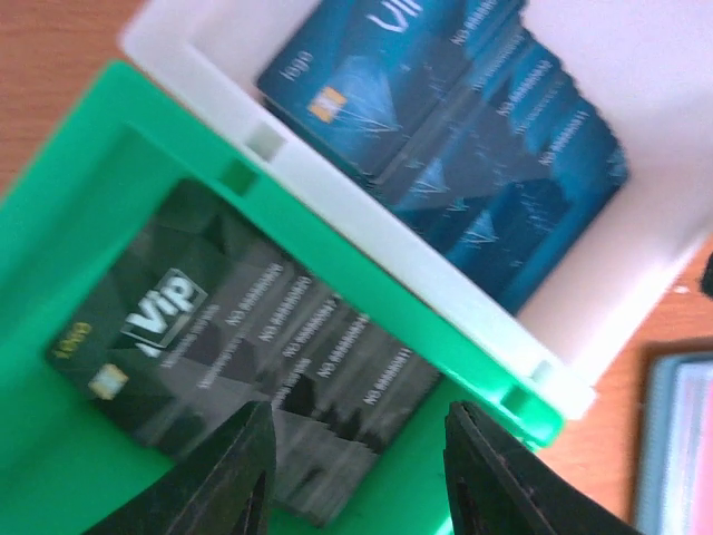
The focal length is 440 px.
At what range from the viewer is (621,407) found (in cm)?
21.4

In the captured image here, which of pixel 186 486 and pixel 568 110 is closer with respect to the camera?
pixel 186 486

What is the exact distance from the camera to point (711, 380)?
217 mm

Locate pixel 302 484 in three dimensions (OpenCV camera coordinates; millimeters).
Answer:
(-19, 82, 166)

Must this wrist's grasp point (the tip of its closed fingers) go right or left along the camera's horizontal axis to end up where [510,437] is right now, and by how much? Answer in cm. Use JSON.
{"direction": "right", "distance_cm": 2.5}

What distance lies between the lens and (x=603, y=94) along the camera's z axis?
18.6cm

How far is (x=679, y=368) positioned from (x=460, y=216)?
0.138 m

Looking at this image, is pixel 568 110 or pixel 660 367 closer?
pixel 568 110

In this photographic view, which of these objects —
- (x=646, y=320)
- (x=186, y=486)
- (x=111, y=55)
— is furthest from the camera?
(x=646, y=320)

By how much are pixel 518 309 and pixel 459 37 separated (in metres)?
0.119

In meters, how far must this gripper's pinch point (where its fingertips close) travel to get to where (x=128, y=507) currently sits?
0.050

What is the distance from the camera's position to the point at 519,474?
0.062 metres

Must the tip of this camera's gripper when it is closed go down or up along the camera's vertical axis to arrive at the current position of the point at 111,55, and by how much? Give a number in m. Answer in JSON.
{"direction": "up", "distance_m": 0.113}

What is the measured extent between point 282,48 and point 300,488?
170 millimetres

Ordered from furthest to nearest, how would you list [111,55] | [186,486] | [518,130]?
1. [518,130]
2. [111,55]
3. [186,486]

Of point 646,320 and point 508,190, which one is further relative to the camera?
point 646,320

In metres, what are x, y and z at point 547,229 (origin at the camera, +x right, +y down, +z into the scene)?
(0.087, -0.018, 0.195)

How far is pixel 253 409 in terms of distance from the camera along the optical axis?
0.087 metres

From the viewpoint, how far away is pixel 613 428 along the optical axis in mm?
215

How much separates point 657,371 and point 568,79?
147 millimetres

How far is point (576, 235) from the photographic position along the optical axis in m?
0.197

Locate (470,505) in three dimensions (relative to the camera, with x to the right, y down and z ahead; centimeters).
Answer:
(2.2, 4.4, 8.1)

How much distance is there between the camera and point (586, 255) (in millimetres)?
191

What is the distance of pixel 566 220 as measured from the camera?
0.642ft

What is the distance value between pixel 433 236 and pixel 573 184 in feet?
0.225

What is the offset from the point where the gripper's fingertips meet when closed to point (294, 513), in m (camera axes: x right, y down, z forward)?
(-0.024, 0.061, 0.074)

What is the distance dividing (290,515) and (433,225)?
130mm
